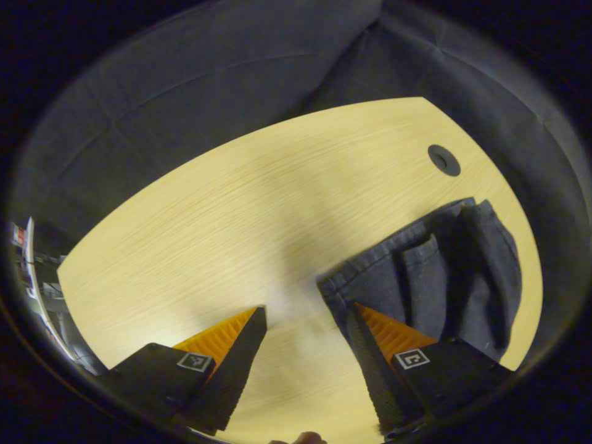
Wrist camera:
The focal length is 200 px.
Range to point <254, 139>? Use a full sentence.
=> Seen from the camera, point <254, 139> lies at a depth of 0.220 m.
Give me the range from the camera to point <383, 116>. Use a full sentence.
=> The image puts point <383, 116> at a depth of 0.242 m.
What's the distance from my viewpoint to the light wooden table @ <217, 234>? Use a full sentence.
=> The distance between the lens and the light wooden table @ <217, 234> is 0.178 m.
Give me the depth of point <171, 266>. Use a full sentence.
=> The camera sees point <171, 266> at a depth of 0.166 m.
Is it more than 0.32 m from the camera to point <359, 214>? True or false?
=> false
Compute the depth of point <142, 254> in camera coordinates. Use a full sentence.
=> From the lens, point <142, 254> is about 0.170 m away.
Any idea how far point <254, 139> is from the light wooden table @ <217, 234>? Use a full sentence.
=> The direct distance between point <254, 139> and the light wooden table @ <217, 234> works out to 0.137 m.
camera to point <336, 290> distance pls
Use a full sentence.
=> In this image, the depth of point <336, 290> is roughly 0.150 m.
